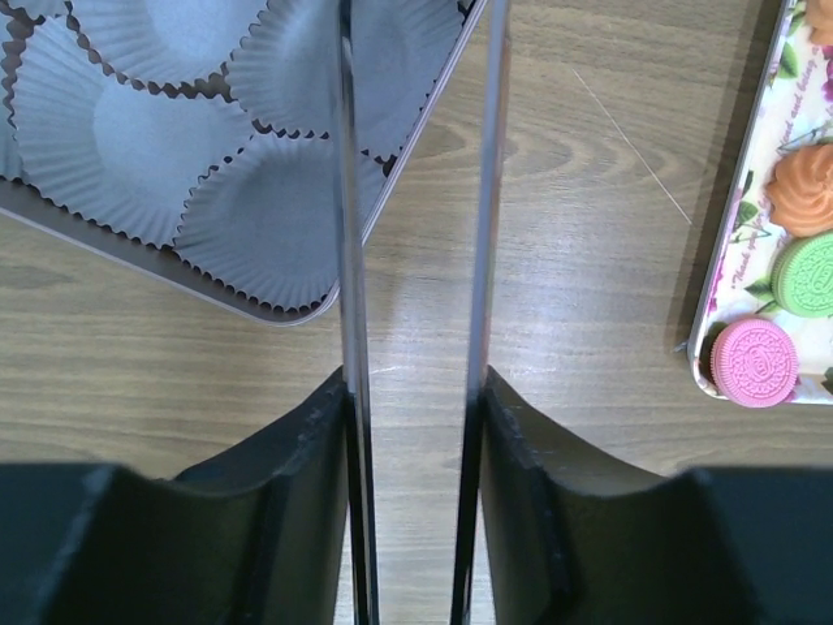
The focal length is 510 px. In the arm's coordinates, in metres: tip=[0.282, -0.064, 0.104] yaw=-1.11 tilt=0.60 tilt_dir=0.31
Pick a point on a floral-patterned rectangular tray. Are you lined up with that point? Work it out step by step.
Floral-patterned rectangular tray: at (794, 104)
Where the gripper would land, going straight down: (397, 296)
Error right in the image ≈ 0.181 m
Error up in the image ≈ 0.085 m
Image right, in the arm's axes = (cos(yaw), sin(yaw)) = (cos(-1.11), sin(-1.11)) = (0.445, -0.896)
Image up, in the arm's axes = (-sin(yaw), cos(yaw)) = (0.896, 0.445)
Move = error right · image right + error up · image up = 0.181 · (0.445, -0.896) + 0.085 · (0.896, 0.445) = (0.157, -0.124) m
Goal = tip + move = (0.282, -0.064) + (0.157, -0.124) = (0.439, -0.188) m
Distance to move = √(0.157² + (-0.124)²) = 0.200 m
Lined up (within 0.02 m)? 0.200 ≥ 0.02, so no
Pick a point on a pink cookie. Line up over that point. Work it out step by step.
Pink cookie: at (752, 354)
Where the gripper would land, going straight down: (397, 296)
Error right in the image ≈ 0.177 m
Error up in the image ≈ -0.032 m
Image right, in the arm's axes = (cos(yaw), sin(yaw)) = (cos(-1.11), sin(-1.11)) = (0.445, -0.896)
Image up, in the arm's axes = (-sin(yaw), cos(yaw)) = (0.896, 0.445)
Move = error right · image right + error up · image up = 0.177 · (0.445, -0.896) + (-0.032) · (0.896, 0.445) = (0.050, -0.173) m
Goal = tip + move = (0.282, -0.064) + (0.050, -0.173) = (0.332, -0.237) m
Distance to move = √(0.050² + (-0.173)²) = 0.180 m
Lined up before the move (within 0.02 m)? 0.180 ≥ 0.02, so no
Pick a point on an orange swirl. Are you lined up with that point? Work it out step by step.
Orange swirl: at (799, 192)
Where the gripper would land, going straight down: (397, 296)
Error right in the image ≈ 0.184 m
Error up in the image ≈ 0.047 m
Image right, in the arm's axes = (cos(yaw), sin(yaw)) = (cos(-1.11), sin(-1.11)) = (0.445, -0.896)
Image up, in the arm's axes = (-sin(yaw), cos(yaw)) = (0.896, 0.445)
Move = error right · image right + error up · image up = 0.184 · (0.445, -0.896) + 0.047 · (0.896, 0.445) = (0.124, -0.144) m
Goal = tip + move = (0.282, -0.064) + (0.124, -0.144) = (0.406, -0.208) m
Distance to move = √(0.124² + (-0.144)²) = 0.190 m
Lined up (within 0.02 m)? 0.190 ≥ 0.02, so no
